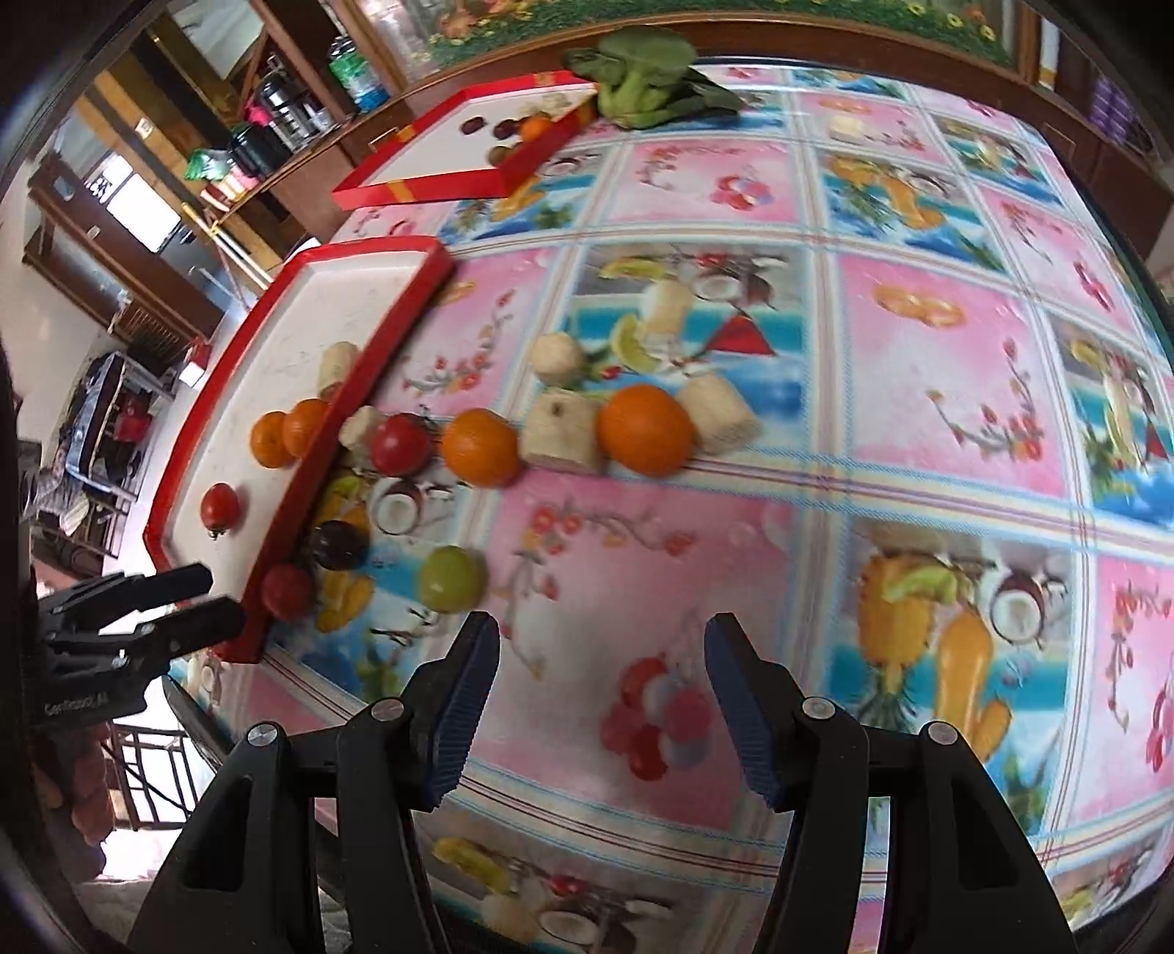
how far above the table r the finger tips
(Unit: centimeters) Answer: The drop is 3.8 centimeters.
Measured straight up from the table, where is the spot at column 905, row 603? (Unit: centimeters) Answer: Its height is 0.0 centimeters.
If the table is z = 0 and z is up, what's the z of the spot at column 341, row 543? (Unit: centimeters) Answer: Its height is 1.7 centimeters.
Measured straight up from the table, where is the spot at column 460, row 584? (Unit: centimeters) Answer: It's 1.7 centimeters up.
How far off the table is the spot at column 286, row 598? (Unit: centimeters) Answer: It's 2.2 centimeters up.
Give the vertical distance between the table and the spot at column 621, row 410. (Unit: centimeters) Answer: Its height is 3.0 centimeters.
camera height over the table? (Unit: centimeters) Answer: It's 16.8 centimeters up.
